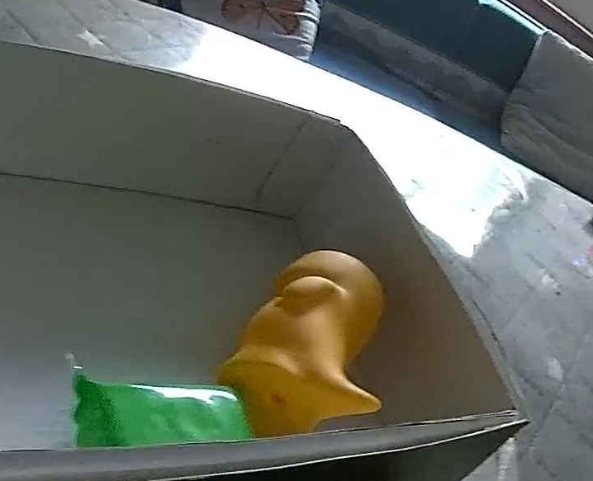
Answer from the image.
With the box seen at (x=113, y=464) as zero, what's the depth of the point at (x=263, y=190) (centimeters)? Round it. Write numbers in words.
Twenty-two centimetres
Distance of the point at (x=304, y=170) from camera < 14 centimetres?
No
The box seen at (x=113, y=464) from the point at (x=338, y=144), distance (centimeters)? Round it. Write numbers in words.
Twenty-four centimetres
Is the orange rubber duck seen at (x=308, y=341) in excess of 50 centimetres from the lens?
No
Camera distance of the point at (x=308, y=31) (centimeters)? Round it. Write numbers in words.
One hundred fifty-two centimetres
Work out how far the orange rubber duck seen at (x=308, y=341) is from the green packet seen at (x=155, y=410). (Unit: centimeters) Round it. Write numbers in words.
Six centimetres
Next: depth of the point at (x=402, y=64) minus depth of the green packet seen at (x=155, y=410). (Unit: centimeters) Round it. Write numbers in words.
One hundred sixty-six centimetres
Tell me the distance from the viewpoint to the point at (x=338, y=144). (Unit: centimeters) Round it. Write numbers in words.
Thirty-three centimetres
